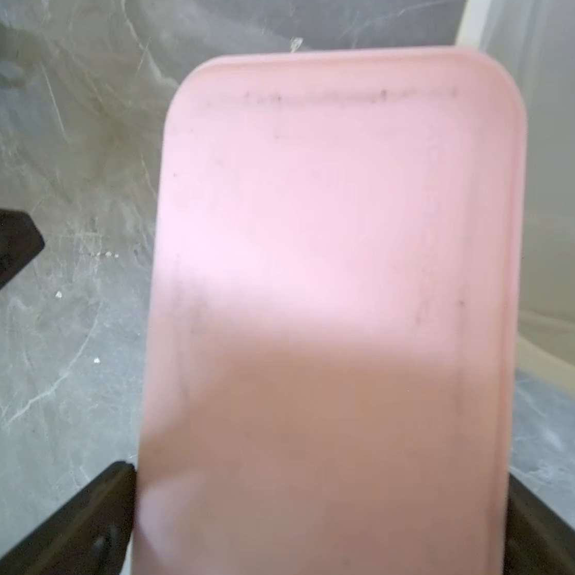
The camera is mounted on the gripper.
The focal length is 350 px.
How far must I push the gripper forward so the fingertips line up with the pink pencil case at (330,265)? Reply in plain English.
To be level with the pink pencil case at (330,265), the gripper must still advance 0.012 m.

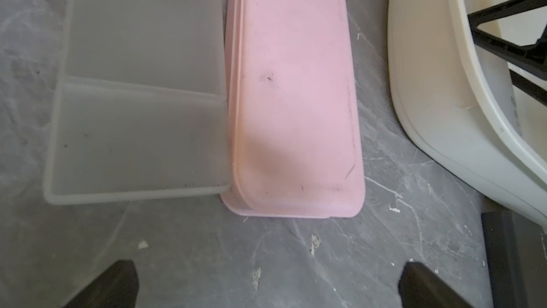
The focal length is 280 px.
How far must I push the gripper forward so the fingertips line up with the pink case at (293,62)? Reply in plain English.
To be level with the pink case at (293,62), the gripper must still advance 0.101 m.

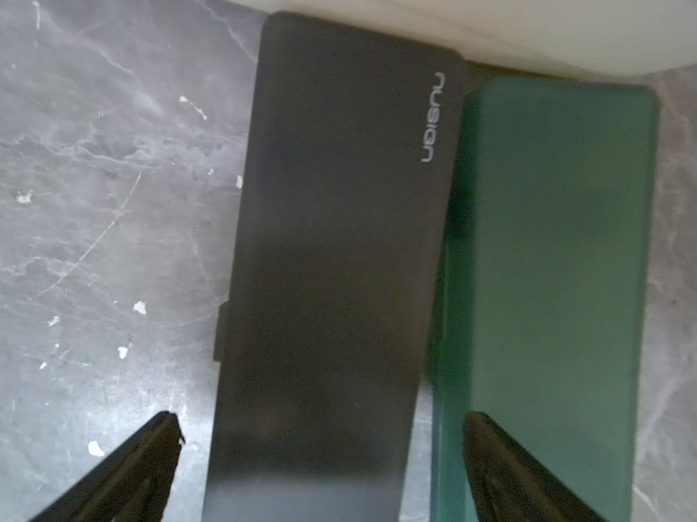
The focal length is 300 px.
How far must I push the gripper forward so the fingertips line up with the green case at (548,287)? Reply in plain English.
To be level with the green case at (548,287), the gripper must still advance 0.033 m.

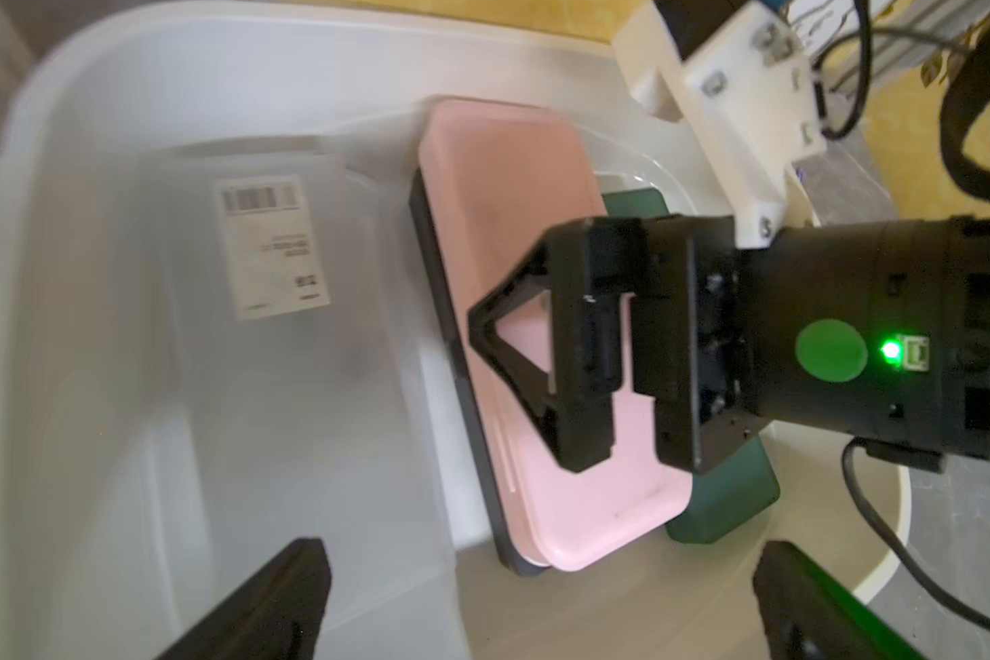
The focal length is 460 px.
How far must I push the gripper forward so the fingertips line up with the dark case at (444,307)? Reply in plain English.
To be level with the dark case at (444,307), the gripper must still advance 0.139 m.

